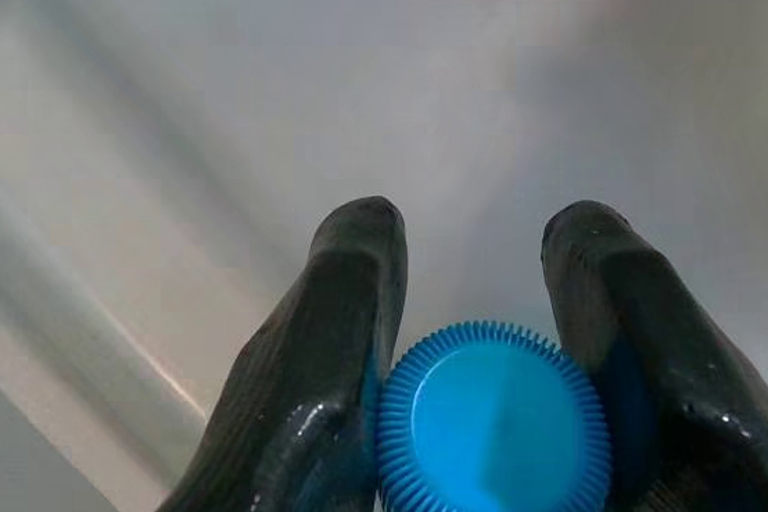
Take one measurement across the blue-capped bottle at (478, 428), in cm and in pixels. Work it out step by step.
True size ≈ 2.7 cm
Opposite edges: (379, 428), (606, 428)
Apparent size = 606 − 379 = 227 px
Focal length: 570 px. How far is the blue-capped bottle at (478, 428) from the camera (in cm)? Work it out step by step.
Distance = focal length × true size / apparent size = 570 × 2.7 / 227 = 6.8 cm
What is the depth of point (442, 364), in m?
0.07
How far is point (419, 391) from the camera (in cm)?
6.6
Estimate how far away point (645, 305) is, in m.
0.07
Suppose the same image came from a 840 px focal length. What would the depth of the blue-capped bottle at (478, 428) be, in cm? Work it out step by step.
Distance = focal length × true size / apparent size = 840 × 2.7 / 227 = 10.0 cm
